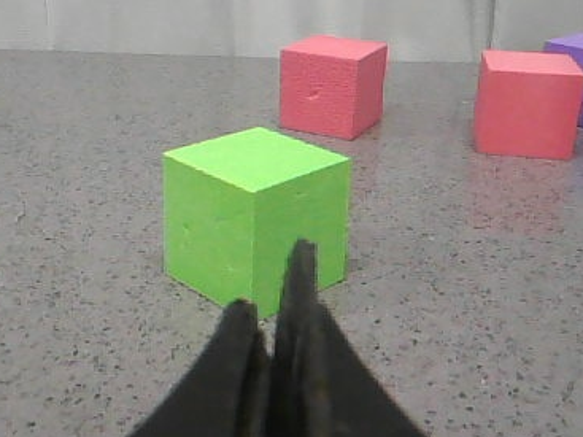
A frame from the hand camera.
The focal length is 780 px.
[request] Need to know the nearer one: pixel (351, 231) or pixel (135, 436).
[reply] Closer: pixel (135, 436)
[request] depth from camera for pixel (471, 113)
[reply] 630 millimeters, roughly.
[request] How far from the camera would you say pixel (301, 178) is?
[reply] 325 millimeters, roughly.
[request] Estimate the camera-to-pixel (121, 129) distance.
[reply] About 564 millimeters from the camera.
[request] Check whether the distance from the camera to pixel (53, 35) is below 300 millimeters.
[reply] No
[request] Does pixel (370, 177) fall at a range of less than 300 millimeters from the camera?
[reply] No
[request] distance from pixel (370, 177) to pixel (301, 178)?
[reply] The distance is about 176 millimeters.
